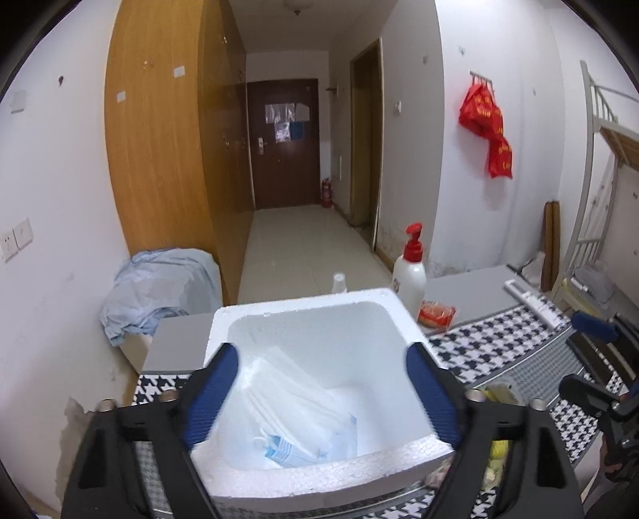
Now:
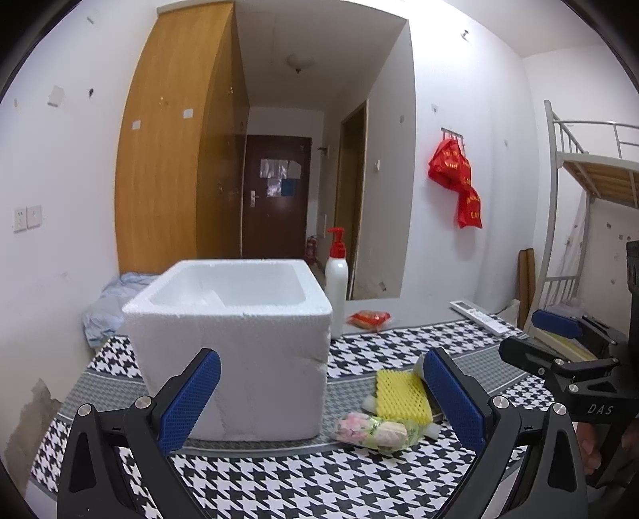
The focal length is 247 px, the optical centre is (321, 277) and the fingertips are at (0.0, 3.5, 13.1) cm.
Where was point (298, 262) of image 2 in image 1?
[385, 294]
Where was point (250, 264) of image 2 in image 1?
[323, 308]
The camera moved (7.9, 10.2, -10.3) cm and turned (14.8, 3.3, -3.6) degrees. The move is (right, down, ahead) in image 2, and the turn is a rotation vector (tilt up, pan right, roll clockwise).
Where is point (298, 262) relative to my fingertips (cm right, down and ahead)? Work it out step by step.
Same point in image 1: (385, 294)
Lens distortion: small
With the camera's turn undone = (385, 294) rotated by (-14.8, -3.3, 3.6) degrees = (370, 364)
Shift in y = 364 − 262 = 102 px
Pixels from centre = 364 − 277 = 87 px
Depth = (focal length × move down − pixels from centre × move ahead) / shift = (247 × 10.2 − 87 × (-10.3)) / 102 = (2519.4 − (-896.1)) / 102 = 3415.5 / 102 = 33.5 cm
Right of the camera = (x − centre x) × depth / focal length = (298 − 321) × 33.5 / 247 = -3.1 cm
Down from the camera = (y − centre y) × depth / focal length = (262 − 277) × 33.5 / 247 = -2.0 cm
Offset = (right, down, depth) − fingertips = (-3.1, -2.0, 33.5) − (0.0, 3.5, 13.1) = (-3.1, -5.5, 20.4) cm
Between the fingers? no
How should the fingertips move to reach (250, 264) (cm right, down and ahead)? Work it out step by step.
Same point in image 1: (323, 308)
Lens distortion: small
With the camera's turn undone = (323, 308) rotated by (-14.8, -3.3, 3.6) degrees = (304, 376)
Shift in y = 376 − 264 = 112 px
Pixels from centre = 376 − 277 = 99 px
Depth = (focal length × move down − pixels from centre × move ahead) / shift = (247 × 10.2 − 99 × (-10.3)) / 112 = (2519.4 − (-1019.7)) / 112 = 3539.1 / 112 = 31.6 cm
Right of the camera ≈ -9.3 cm
Down from the camera ≈ -1.7 cm
Offset = (right, down, depth) − fingertips = (-9.3, -1.7, 31.6) − (0.0, 3.5, 13.1) = (-9.3, -5.2, 18.5) cm
Between the fingers? no
